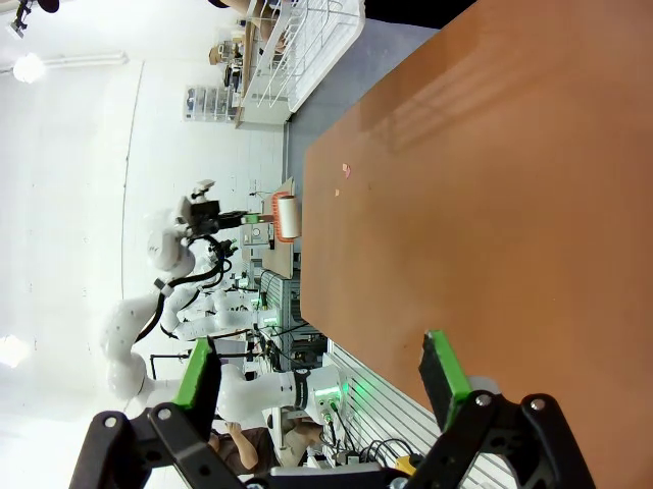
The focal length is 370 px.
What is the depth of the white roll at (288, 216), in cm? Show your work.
Actual span ≈ 10.7 cm
Edges: (286, 196), (291, 237)
Span in the image = √((291 − 286)² + (237 − 196)²) = 41 px
Depth = focal length × actual span ÷ span in the image = 370 × 10.7 ÷ 41 = 96.6 cm
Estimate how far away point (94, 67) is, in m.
2.821
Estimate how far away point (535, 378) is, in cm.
34.8
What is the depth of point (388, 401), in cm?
82.5
